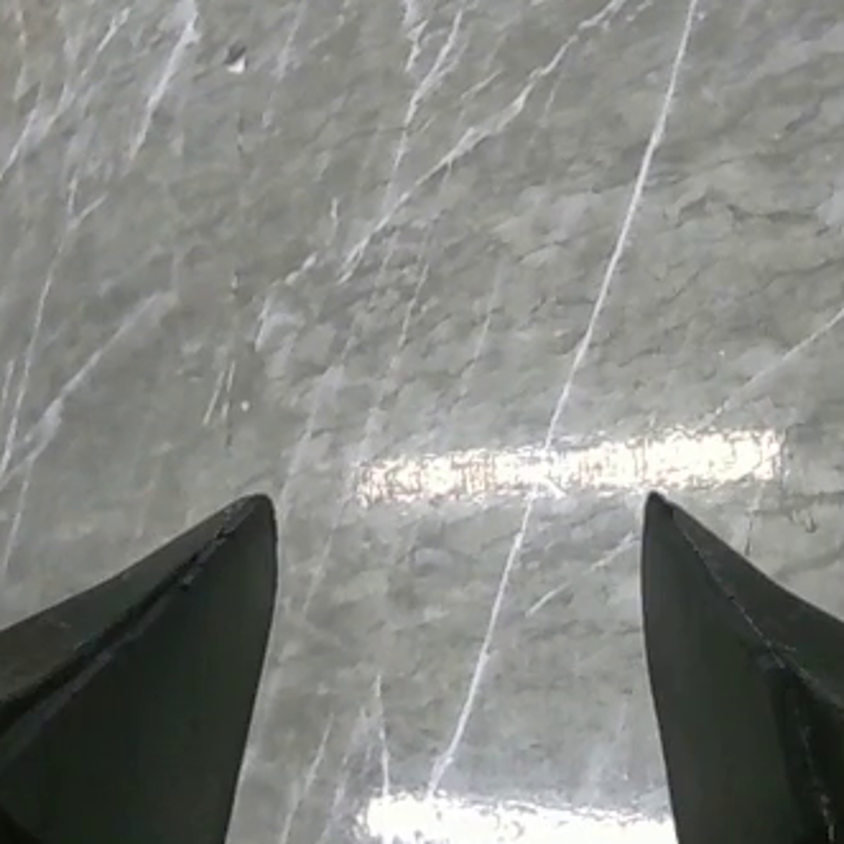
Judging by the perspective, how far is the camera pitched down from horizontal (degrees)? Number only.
57
